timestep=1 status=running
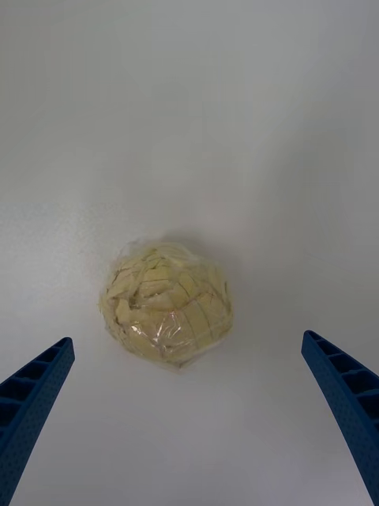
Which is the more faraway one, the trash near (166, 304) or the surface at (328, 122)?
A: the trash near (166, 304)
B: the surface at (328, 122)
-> B
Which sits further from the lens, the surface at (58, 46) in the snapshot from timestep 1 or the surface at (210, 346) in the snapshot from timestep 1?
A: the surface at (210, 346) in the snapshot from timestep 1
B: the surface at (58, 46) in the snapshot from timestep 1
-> B
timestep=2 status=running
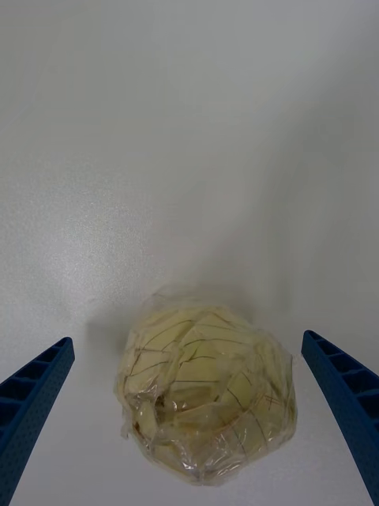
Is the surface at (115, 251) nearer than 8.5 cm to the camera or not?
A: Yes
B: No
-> B
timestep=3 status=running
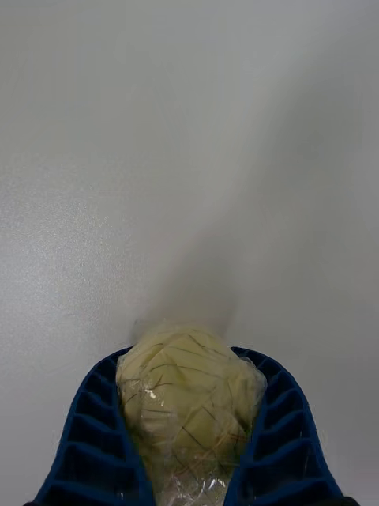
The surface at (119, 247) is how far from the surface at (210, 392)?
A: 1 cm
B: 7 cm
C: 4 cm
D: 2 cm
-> B
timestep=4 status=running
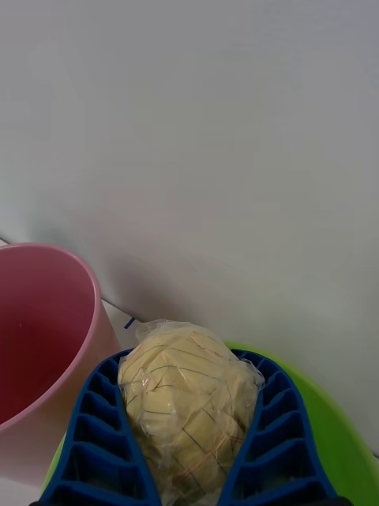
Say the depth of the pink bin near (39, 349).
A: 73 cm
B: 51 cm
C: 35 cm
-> C
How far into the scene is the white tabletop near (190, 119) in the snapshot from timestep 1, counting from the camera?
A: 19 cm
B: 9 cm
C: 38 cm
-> A
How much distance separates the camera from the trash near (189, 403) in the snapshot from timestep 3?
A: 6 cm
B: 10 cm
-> B
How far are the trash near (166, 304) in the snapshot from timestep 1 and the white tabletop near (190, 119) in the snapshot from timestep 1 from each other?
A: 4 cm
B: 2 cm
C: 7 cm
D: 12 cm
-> D
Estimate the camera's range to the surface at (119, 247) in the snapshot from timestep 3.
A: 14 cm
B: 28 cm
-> A
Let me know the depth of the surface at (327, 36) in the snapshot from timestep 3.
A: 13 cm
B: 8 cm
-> A
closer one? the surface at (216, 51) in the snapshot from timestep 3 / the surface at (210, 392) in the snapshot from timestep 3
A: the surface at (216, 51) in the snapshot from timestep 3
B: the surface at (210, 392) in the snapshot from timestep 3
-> B
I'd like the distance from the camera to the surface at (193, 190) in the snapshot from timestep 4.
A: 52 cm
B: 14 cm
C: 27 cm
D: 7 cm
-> C
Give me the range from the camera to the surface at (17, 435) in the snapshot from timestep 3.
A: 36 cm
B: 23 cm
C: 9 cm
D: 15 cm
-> D
